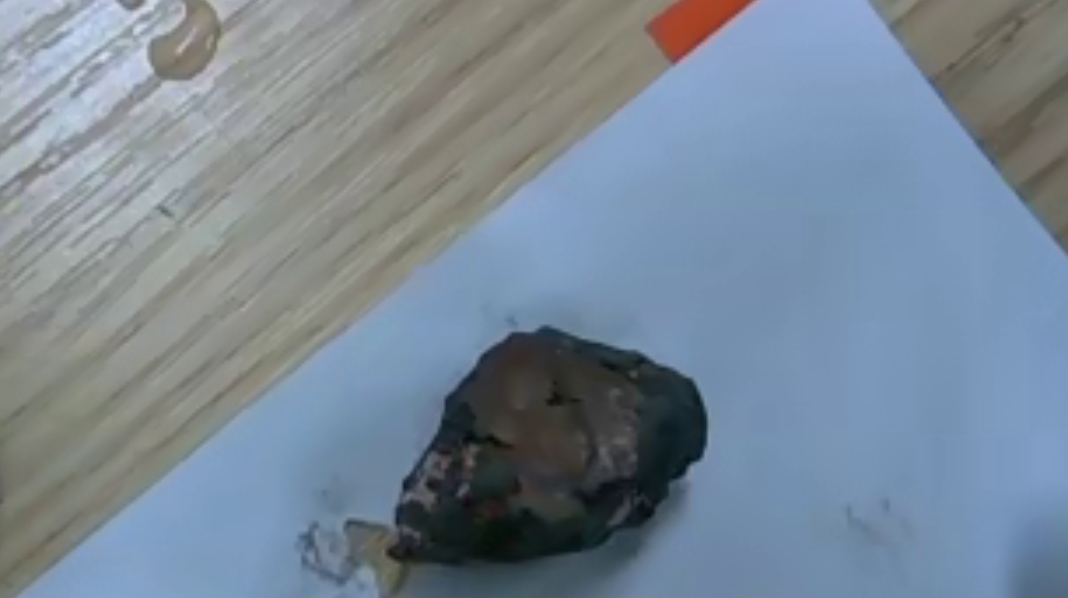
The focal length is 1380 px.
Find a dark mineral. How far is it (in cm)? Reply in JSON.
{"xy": [562, 445], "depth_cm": 10.8}
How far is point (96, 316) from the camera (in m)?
0.13
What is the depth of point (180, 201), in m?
0.13
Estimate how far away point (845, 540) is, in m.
0.13
